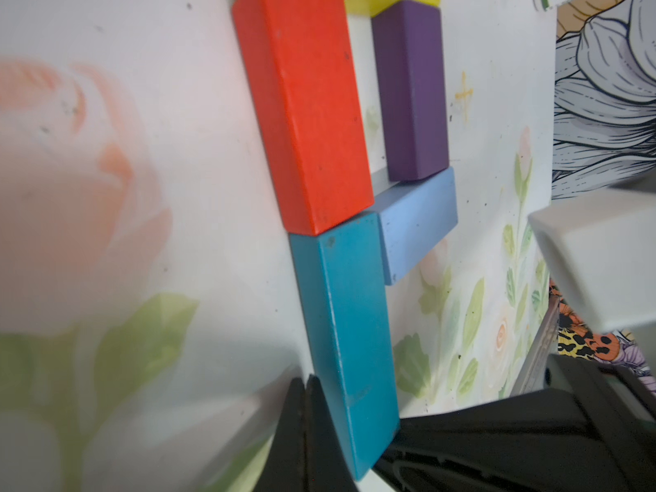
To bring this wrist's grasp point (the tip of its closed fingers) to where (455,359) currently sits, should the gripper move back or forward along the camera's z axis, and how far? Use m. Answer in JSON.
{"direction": "forward", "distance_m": 0.100}

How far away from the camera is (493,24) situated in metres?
0.192

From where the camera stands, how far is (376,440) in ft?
0.364

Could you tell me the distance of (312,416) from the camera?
0.078 meters

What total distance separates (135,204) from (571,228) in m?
0.112

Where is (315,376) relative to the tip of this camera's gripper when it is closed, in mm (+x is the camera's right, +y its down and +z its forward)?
(2, -6, 0)

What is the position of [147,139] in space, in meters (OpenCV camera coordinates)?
(-0.041, -0.023, 0.060)

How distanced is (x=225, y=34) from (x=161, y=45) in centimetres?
1.7

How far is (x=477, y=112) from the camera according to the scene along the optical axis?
7.32 inches

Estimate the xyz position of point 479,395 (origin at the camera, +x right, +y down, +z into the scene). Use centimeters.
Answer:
(12.4, 11.6, 24.2)

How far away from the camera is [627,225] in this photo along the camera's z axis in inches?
2.96

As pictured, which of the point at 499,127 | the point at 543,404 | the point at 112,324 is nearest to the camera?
the point at 112,324

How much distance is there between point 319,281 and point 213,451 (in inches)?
2.22

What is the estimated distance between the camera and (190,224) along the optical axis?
0.223ft

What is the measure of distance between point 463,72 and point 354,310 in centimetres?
15.6

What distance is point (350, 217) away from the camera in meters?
0.090

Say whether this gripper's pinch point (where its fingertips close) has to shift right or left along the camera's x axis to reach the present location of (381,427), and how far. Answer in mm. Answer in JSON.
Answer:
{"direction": "right", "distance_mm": 27}

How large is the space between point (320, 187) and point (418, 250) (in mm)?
61

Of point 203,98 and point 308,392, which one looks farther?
point 308,392

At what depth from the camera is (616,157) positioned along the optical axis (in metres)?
0.380

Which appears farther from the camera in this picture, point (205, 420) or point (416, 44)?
point (416, 44)

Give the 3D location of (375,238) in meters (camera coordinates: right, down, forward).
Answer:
(0.016, -0.003, 0.096)

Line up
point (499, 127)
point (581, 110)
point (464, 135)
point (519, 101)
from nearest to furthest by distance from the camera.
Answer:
point (464, 135)
point (499, 127)
point (519, 101)
point (581, 110)

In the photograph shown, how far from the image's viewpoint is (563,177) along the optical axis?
42.0 cm

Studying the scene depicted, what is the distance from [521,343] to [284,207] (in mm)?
354

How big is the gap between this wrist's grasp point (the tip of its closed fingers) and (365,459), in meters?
0.036

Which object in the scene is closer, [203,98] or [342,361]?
[203,98]
